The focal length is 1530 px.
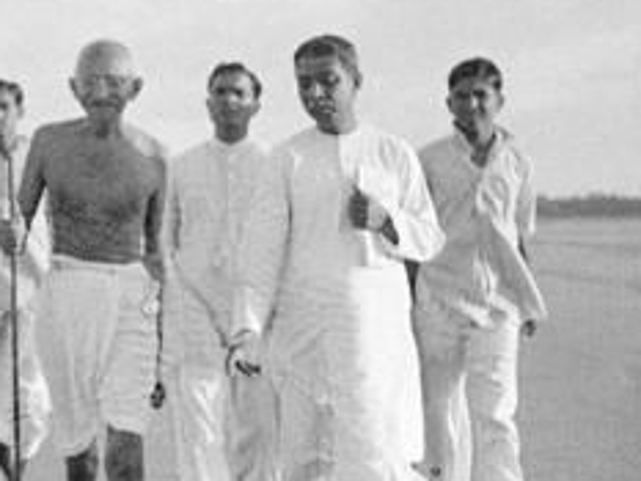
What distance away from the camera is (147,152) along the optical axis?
606 centimetres

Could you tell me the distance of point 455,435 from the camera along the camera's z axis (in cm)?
696

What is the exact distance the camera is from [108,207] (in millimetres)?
5924

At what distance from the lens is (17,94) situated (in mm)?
8590

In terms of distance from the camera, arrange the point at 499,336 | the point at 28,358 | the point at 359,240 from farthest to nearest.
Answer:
1. the point at 28,358
2. the point at 499,336
3. the point at 359,240

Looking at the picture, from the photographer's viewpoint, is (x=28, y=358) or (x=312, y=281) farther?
(x=28, y=358)

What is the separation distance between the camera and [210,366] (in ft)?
23.6

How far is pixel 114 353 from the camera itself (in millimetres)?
5786

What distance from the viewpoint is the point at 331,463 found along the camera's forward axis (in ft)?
18.9

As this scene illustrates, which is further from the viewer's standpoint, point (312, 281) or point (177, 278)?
point (177, 278)

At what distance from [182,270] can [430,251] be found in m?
2.01

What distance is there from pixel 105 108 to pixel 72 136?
0.19m

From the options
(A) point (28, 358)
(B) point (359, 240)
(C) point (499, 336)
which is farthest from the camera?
(A) point (28, 358)

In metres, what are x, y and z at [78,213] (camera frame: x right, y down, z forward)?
(-0.94, -0.11, 5.92)

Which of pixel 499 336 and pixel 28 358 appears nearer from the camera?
pixel 499 336

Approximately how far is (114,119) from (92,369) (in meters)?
1.00

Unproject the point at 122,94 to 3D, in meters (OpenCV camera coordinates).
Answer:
(-0.77, -0.57, 5.96)

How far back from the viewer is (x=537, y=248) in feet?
144

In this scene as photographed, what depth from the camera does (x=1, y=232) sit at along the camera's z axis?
19.3 ft

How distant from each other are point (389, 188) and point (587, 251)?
37.6 metres

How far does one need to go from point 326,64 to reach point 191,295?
2.05m

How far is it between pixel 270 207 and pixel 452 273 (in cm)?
144

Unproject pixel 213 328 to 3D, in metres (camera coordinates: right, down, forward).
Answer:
(-0.51, 0.42, 7.35)
